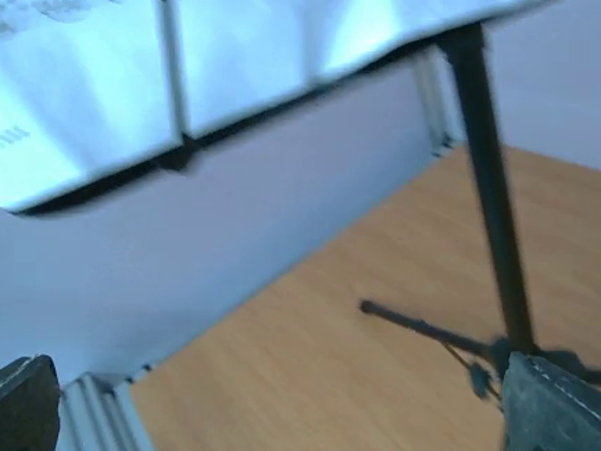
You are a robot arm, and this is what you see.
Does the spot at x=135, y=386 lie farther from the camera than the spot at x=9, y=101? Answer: yes
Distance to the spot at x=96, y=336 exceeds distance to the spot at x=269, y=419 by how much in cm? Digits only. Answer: 15.4
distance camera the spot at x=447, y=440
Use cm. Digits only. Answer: 55.9
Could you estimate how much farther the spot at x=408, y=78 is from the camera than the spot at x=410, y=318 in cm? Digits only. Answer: 25.7
